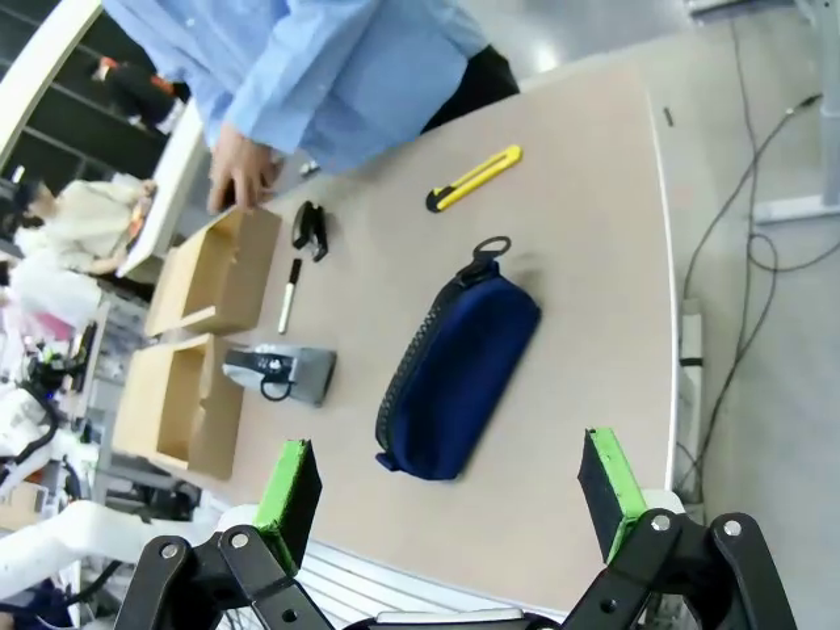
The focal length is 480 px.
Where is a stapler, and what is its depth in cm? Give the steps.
Position in the image: (310, 219)
Opposite edges: (293, 231), (326, 231)
Apparent span = 326 - 293 = 33 px
True span ≈ 5.6 cm
Depth = focal length × true span / apparent span = 480 × 5.6 / 33 = 81.5 cm
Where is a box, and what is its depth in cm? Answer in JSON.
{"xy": [211, 263], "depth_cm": 99.2}
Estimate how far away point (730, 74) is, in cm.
108.9
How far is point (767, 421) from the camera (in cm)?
85.6
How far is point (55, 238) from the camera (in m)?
1.837
